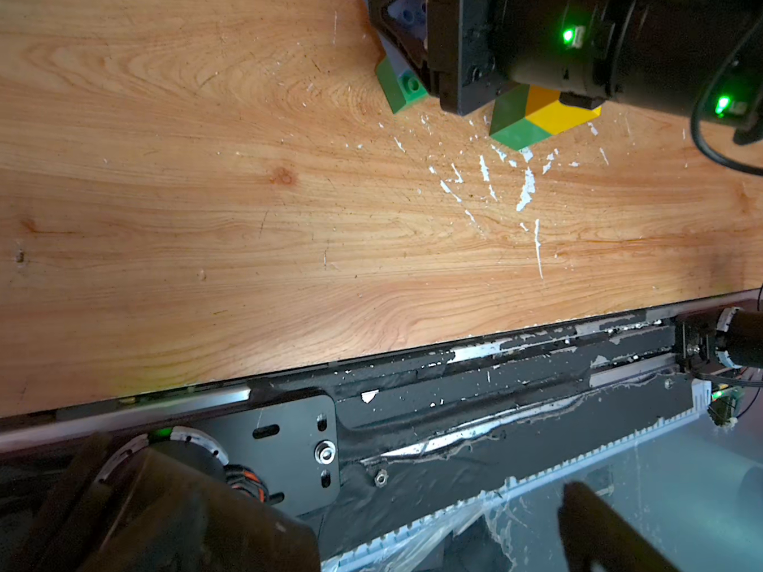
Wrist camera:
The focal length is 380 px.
- Along the approach vector, what's the offset from the TCP to the green brick at (x=404, y=90), in centimeters?
= 21.7
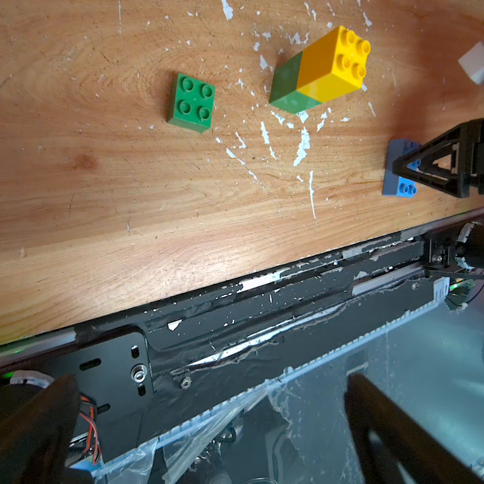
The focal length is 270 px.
- Along the approach vector, what's the offset from the TCP to the yellow brick at (x=333, y=66), in centimeters?
= 16.3
